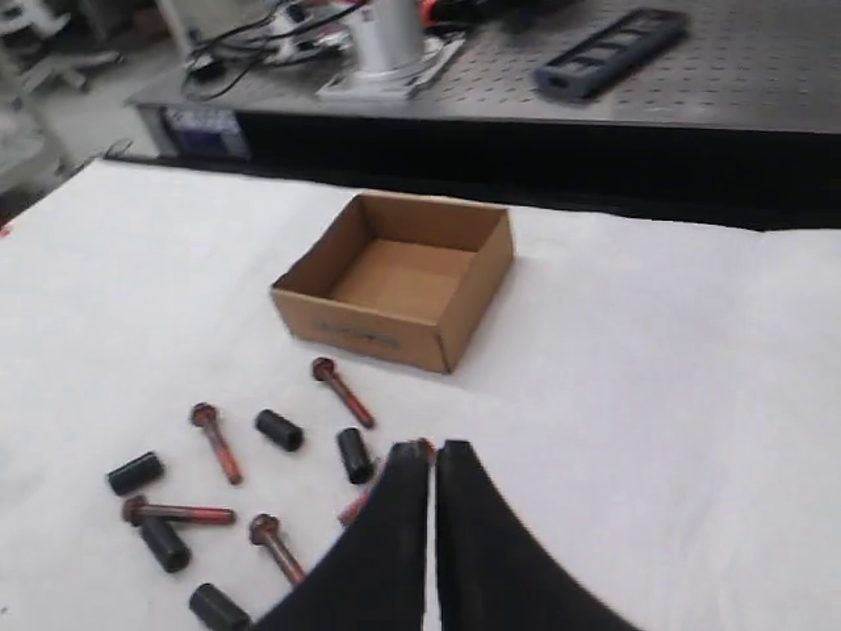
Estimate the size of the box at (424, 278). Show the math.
Real size ≈ 16.1 cm
Edges: (309, 251), (493, 295)
Size in the image = √((493 − 309)² + (295 − 251)²) = 189 px
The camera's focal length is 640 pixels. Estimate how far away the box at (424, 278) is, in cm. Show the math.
Depth = focal length × real size ÷ size in the image = 640 × 16.1 ÷ 189 = 54.5 cm
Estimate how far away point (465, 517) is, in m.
0.083
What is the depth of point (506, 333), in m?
0.468
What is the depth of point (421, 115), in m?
0.680
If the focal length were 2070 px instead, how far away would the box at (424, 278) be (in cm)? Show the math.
Depth = focal length × real size ÷ size in the image = 2070 × 16.1 ÷ 189 = 176.3 cm
